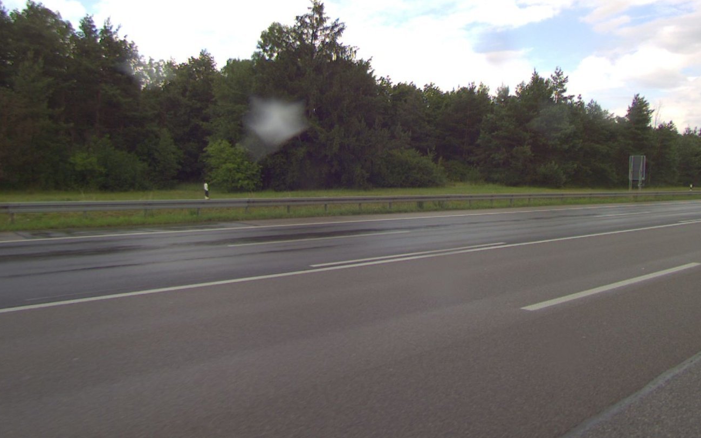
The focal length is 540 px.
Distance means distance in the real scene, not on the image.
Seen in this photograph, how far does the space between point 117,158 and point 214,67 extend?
34.7 feet

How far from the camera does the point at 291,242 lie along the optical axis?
12.5 m

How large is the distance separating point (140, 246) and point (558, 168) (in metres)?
46.9

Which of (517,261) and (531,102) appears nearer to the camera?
(517,261)

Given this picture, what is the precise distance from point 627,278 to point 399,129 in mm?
39911

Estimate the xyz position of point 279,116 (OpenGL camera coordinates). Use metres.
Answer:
(-4.81, 6.60, -35.38)

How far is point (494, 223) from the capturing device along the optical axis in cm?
1856

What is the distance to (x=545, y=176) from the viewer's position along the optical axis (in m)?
52.8

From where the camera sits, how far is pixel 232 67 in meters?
38.0

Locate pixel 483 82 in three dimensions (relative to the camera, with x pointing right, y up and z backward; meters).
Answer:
(18.61, 18.29, -74.21)

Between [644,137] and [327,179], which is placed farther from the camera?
[644,137]

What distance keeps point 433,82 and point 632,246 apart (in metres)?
59.6

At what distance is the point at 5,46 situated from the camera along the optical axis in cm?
3265

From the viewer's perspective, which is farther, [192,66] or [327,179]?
[192,66]

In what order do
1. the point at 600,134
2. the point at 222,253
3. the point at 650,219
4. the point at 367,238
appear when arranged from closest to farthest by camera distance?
1. the point at 222,253
2. the point at 367,238
3. the point at 650,219
4. the point at 600,134

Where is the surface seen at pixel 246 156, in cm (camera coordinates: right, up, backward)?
(-688, 398, -3487)

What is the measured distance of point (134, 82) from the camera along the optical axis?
1683 inches

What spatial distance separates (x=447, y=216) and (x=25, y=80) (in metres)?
25.6

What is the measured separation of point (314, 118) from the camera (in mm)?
35891

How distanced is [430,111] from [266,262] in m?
59.7

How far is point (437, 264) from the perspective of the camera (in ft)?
31.8

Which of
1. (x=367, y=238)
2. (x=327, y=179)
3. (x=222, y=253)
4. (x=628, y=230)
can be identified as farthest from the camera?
(x=327, y=179)

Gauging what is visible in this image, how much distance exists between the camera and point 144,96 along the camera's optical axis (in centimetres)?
4528
